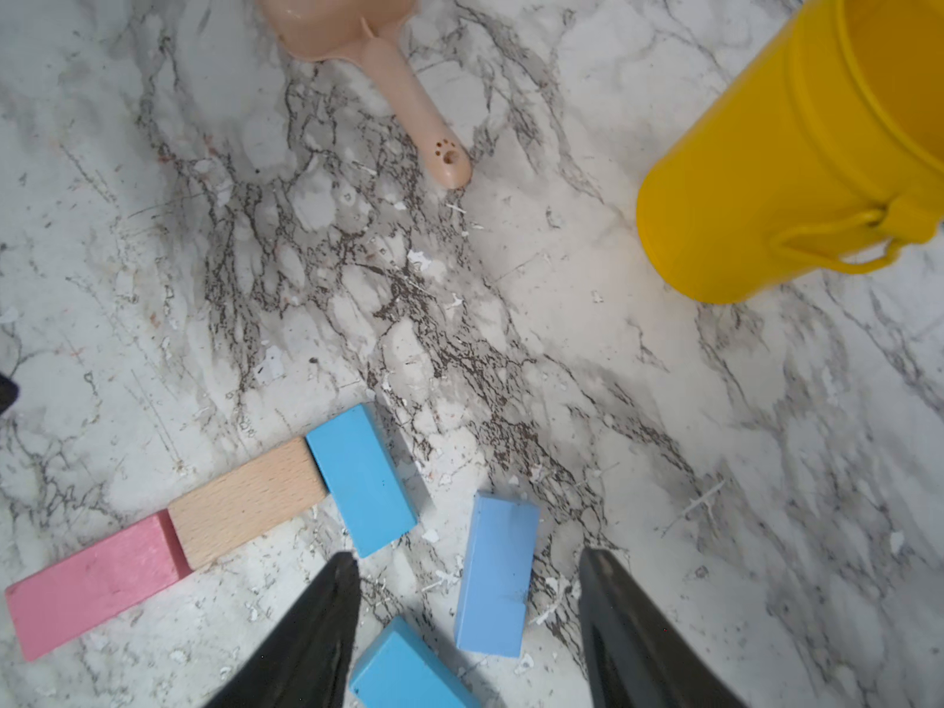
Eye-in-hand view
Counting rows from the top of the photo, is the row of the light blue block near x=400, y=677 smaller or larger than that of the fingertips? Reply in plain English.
The row number is larger for the light blue block near x=400, y=677.
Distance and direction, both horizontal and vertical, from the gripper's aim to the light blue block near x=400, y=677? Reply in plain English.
You point straight at the light blue block near x=400, y=677 after moving 1.0 inches left and 4.1 inches down.
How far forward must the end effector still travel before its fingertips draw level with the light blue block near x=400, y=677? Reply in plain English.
For the fingertips to be even with the light blue block near x=400, y=677, the arm must advance 1.2 inches.
